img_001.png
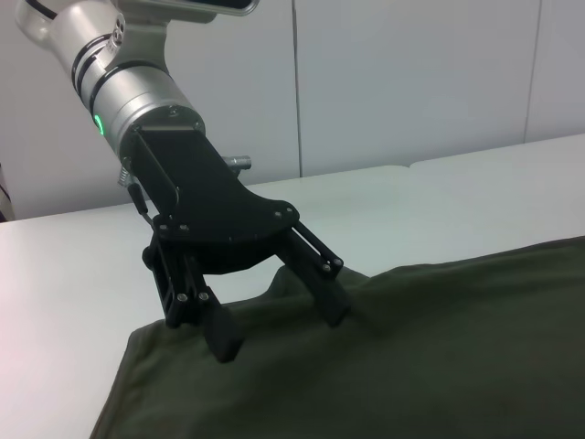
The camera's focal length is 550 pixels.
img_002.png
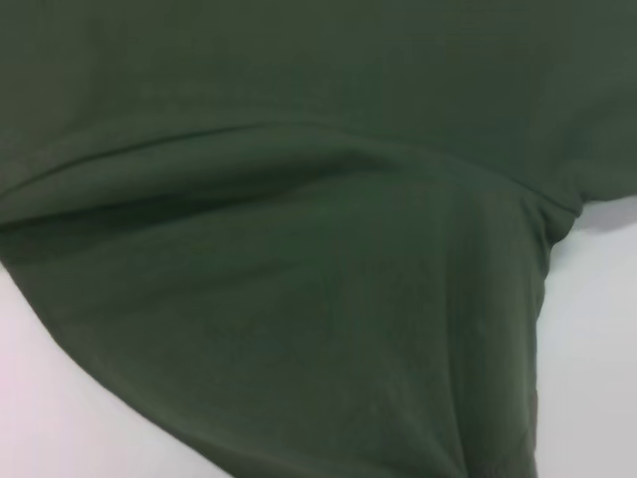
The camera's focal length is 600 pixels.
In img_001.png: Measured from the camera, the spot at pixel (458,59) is 844mm away.
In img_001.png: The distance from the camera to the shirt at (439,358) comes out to 398mm.
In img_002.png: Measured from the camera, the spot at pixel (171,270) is 227mm away.
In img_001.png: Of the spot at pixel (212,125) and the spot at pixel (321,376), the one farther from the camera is the spot at pixel (212,125).
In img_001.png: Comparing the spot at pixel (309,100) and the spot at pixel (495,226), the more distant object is the spot at pixel (309,100).
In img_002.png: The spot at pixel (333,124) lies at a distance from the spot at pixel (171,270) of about 84mm.
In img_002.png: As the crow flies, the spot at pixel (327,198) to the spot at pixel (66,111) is 99mm.
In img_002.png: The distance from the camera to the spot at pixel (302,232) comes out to 238mm.
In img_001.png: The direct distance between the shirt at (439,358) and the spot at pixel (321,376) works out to 85mm.
